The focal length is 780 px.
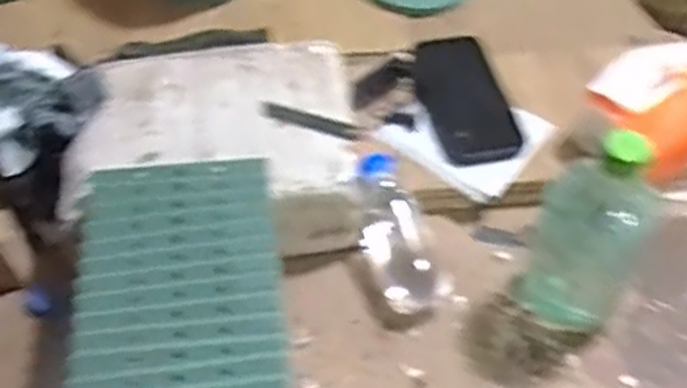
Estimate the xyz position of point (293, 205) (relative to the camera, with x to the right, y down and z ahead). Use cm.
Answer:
(-4.2, 0.9, 66.1)

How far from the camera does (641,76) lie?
28.07 inches

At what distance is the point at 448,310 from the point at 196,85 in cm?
31.3

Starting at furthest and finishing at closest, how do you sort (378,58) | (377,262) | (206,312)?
1. (378,58)
2. (377,262)
3. (206,312)

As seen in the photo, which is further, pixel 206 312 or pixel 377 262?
pixel 377 262

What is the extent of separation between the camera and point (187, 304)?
1.856 ft

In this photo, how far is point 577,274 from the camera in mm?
620

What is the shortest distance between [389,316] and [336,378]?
7.1cm

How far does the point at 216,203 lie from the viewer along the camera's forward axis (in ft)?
2.035

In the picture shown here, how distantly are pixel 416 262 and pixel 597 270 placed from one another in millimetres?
150

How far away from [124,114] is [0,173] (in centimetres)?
12.1

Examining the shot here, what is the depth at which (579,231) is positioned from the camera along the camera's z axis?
600 millimetres

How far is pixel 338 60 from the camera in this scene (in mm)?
777

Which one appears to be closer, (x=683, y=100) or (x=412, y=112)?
(x=683, y=100)

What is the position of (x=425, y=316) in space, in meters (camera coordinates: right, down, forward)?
(0.072, 0.107, 0.687)

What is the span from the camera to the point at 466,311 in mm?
691

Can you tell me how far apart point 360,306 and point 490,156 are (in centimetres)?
19.1

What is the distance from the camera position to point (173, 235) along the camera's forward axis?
1.986 ft

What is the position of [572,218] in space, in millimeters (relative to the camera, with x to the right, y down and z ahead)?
(172, 18, 596)

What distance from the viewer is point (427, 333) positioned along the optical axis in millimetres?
682

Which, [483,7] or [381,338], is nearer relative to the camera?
[381,338]

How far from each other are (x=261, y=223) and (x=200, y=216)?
0.048 meters

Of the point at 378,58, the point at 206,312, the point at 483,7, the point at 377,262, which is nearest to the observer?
the point at 206,312
